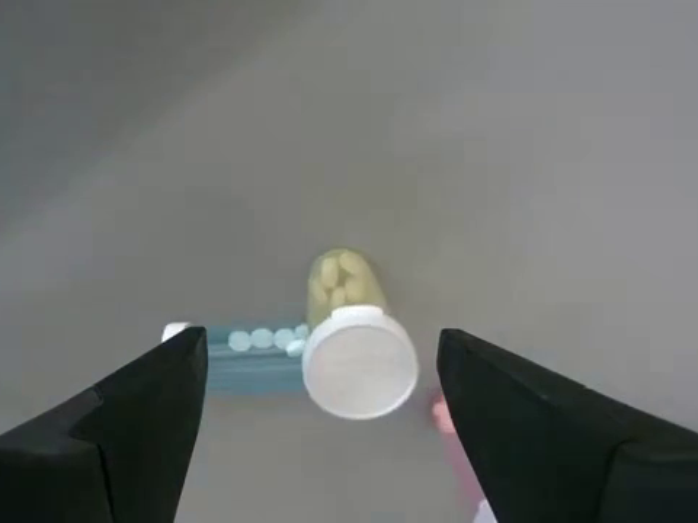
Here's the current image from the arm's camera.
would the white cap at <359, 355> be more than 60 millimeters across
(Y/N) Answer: N
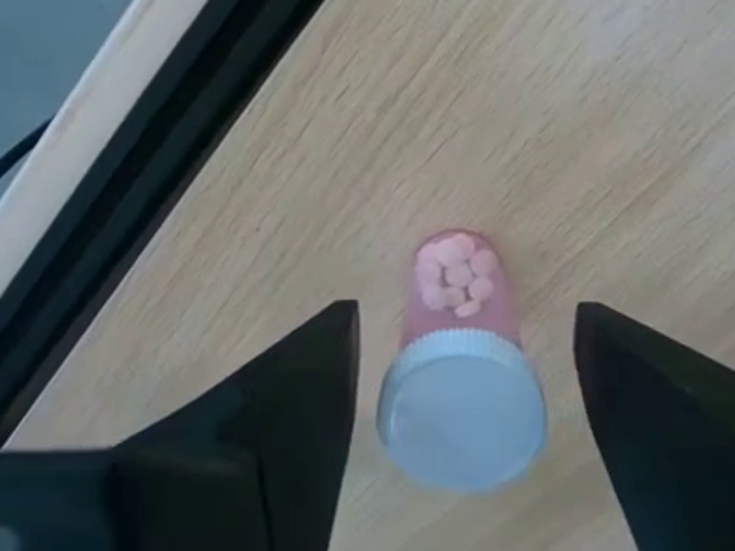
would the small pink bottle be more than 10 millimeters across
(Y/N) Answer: Y
